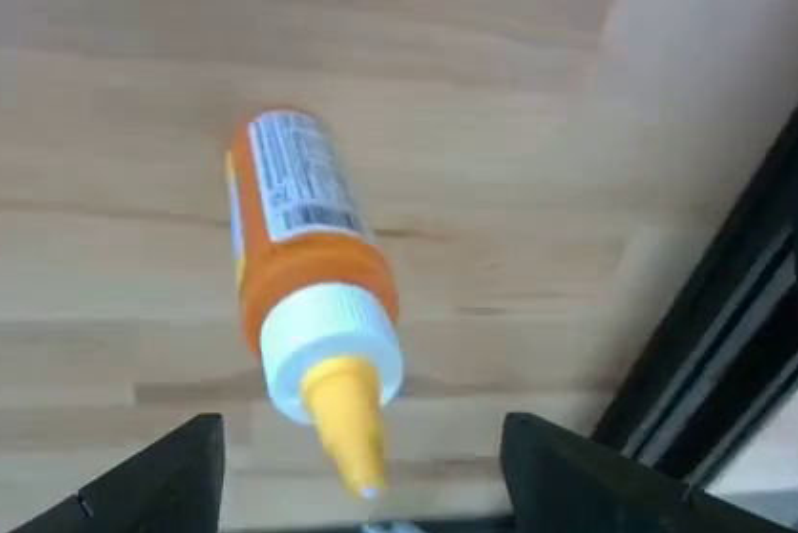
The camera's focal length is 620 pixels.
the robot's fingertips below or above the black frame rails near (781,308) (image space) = below
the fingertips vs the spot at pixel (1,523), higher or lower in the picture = higher
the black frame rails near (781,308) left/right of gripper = right
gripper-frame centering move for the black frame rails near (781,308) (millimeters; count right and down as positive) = (180, 20)
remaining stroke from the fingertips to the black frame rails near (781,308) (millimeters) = 148
